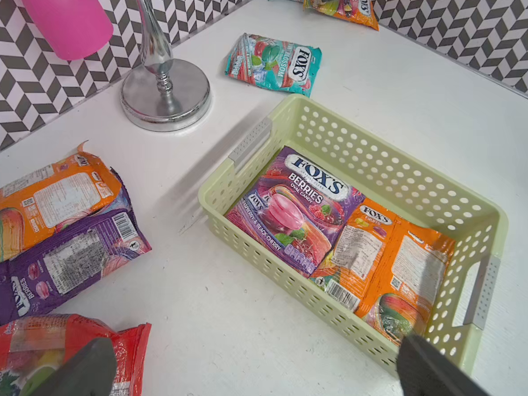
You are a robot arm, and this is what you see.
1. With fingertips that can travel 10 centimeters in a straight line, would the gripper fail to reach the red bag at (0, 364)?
Yes.
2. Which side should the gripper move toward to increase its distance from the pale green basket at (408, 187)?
left
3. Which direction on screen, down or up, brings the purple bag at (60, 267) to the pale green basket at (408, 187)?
up
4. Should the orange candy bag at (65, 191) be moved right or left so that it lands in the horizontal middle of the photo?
right
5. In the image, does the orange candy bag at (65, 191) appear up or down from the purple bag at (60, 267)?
up
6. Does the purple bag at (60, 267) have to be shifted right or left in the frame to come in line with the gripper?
right
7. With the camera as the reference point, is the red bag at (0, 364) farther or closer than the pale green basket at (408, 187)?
closer
